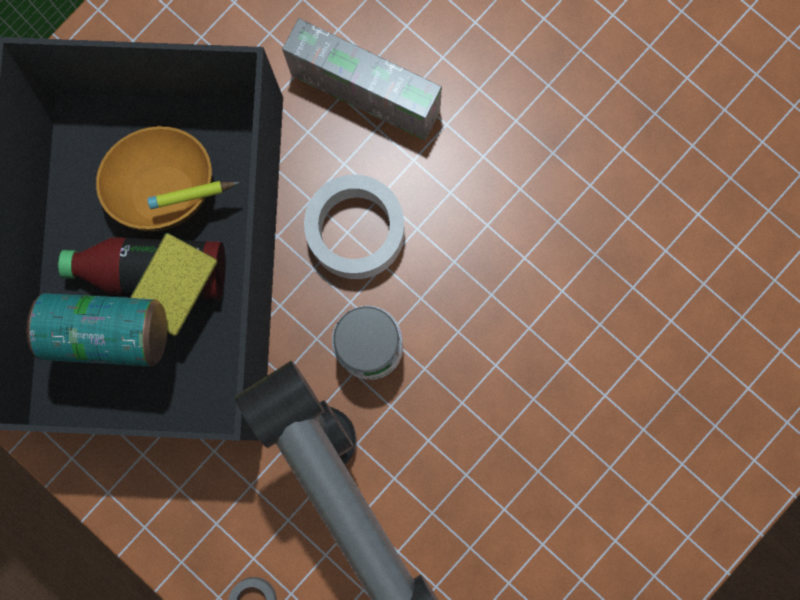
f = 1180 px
The depth of the marker at (189,194) is 1.23 meters.
The box at (362,79) sits 1.22 meters from the camera.
Between pixel (3,24) and pixel (548,79), the more distant from the lens is pixel (3,24).
Measured point to point, pixel (548,79) and the box at (362,79) are 0.22 meters apart.
The estimated depth of the bowl at (152,175) from the camera is 1.30 meters.
The distance from the camera to pixel (199,244) is 1.24 meters.
